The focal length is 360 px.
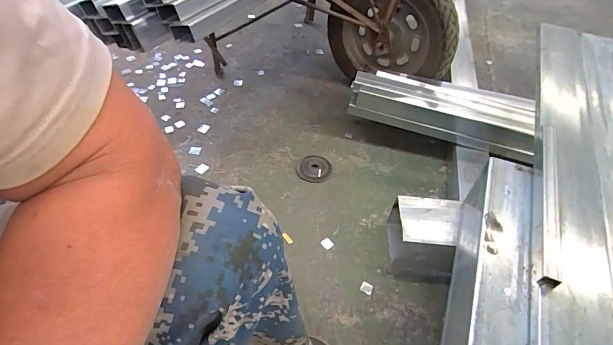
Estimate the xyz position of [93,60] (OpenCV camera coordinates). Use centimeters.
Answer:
(-11.7, -6.2, 19.8)

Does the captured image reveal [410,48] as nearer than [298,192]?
No

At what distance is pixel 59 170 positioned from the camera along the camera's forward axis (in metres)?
0.19

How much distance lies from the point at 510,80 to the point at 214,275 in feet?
4.43

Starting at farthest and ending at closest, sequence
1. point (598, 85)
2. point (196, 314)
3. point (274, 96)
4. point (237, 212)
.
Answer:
point (274, 96)
point (598, 85)
point (237, 212)
point (196, 314)

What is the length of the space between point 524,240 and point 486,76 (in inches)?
35.00

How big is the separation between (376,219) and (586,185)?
0.42 metres

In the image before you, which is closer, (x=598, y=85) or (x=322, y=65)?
(x=598, y=85)

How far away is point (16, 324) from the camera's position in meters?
0.17

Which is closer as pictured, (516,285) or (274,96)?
(516,285)

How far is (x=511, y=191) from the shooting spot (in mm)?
518

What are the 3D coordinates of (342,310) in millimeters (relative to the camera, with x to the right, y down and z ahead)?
(70, 268, 699)

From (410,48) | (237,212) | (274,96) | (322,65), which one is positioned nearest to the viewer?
(237,212)

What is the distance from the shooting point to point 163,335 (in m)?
0.26

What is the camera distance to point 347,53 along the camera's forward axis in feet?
3.54

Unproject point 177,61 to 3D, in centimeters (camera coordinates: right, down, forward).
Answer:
(-43.8, -37.7, 122.7)

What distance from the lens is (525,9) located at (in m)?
1.57

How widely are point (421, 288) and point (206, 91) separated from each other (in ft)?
2.87

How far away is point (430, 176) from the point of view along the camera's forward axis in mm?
914

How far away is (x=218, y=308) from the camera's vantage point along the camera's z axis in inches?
9.86

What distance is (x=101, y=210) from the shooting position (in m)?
0.19

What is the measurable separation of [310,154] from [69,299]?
809 millimetres

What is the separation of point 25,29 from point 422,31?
0.96 m
